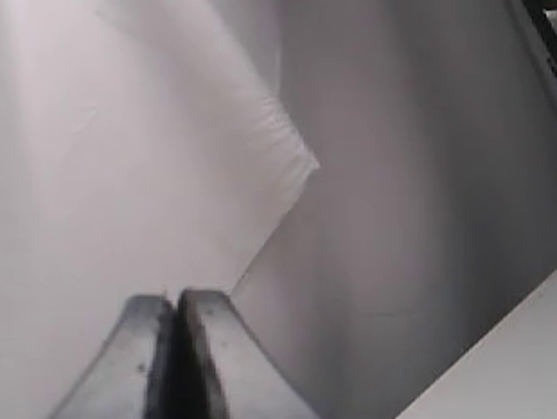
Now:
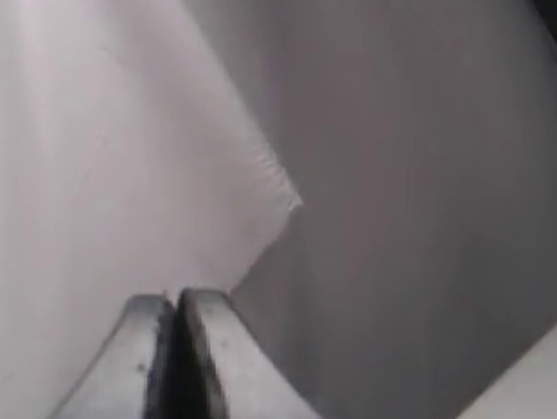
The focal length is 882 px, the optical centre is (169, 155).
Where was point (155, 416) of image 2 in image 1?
on the gripper
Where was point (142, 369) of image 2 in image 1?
on the gripper
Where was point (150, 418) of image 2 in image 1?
on the gripper
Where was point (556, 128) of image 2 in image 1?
[530, 106]
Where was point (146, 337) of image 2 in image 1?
on the gripper
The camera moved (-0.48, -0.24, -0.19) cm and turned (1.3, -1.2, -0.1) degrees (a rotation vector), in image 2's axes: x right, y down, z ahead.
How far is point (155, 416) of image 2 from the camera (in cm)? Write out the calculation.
In image 1: it moves with the camera, so can't triangulate
Depth by eye ≈ 8.4 cm
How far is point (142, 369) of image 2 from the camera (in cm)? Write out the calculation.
In image 1: it moves with the camera, so can't triangulate
Depth by eye ≈ 9.2 cm
